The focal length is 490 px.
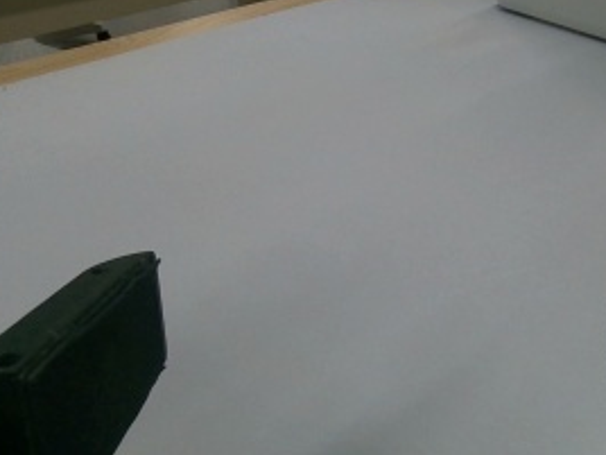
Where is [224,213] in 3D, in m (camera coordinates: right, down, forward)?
(-0.036, -0.006, 0.232)

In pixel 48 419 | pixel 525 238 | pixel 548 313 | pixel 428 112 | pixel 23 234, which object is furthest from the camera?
pixel 428 112

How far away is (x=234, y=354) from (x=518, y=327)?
10.2cm

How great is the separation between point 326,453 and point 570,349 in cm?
9.2

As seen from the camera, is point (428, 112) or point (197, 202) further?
point (428, 112)

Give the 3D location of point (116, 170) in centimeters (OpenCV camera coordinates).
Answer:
(-9.7, -2.9, 26.4)

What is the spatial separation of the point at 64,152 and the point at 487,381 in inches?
9.70

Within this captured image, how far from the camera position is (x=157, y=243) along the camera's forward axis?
219 millimetres

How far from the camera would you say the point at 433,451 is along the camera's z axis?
14.1cm

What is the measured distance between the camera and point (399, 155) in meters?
0.26

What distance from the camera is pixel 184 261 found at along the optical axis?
0.21m

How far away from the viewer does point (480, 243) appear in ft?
0.68

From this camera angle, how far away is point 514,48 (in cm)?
35.7

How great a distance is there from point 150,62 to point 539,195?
0.933 feet

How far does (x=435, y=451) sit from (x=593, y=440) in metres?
0.05

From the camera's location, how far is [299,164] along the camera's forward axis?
0.26m

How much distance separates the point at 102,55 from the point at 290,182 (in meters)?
0.27

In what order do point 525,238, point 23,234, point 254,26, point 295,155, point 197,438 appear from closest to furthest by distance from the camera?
point 197,438
point 525,238
point 23,234
point 295,155
point 254,26

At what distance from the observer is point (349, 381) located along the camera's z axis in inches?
6.33

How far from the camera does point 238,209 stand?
0.767ft

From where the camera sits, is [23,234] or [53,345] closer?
[53,345]

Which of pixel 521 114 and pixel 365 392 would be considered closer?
pixel 365 392

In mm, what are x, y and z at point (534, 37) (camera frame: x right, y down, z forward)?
(180, -148, 372)
